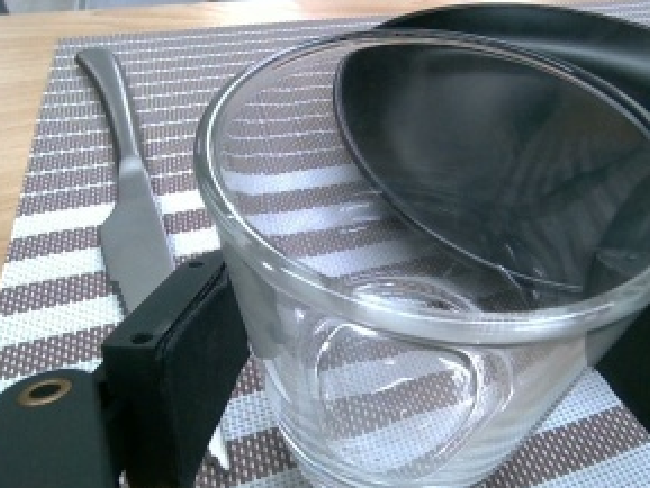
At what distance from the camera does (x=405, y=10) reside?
0.327 m

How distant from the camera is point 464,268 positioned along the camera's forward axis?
0.119m

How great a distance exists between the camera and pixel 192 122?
22.7cm

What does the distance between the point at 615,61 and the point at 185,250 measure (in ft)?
0.771

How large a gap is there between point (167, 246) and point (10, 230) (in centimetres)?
5.7

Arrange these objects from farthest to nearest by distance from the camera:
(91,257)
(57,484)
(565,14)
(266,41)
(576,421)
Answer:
1. (266,41)
2. (565,14)
3. (91,257)
4. (576,421)
5. (57,484)

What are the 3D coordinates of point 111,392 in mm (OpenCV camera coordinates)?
(-29, 20, 69)

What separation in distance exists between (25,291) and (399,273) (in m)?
0.117

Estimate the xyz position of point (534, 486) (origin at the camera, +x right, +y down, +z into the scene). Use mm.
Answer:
(52, 60, 115)

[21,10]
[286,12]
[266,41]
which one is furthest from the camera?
[21,10]

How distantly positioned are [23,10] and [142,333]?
2.299 m

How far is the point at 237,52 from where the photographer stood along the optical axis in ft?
0.907

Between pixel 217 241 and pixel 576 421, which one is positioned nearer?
pixel 576 421

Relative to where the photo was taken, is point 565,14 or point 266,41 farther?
point 266,41

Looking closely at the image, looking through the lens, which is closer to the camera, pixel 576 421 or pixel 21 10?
pixel 576 421

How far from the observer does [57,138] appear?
0.217m

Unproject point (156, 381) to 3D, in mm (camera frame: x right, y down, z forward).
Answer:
(-22, 18, 66)

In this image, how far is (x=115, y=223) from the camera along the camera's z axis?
0.578 feet

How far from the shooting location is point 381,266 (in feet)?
0.392

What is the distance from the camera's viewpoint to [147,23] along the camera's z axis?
0.303m

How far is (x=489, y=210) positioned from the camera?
0.106 meters

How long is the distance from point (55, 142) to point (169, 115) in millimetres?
47

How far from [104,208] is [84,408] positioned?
0.139m
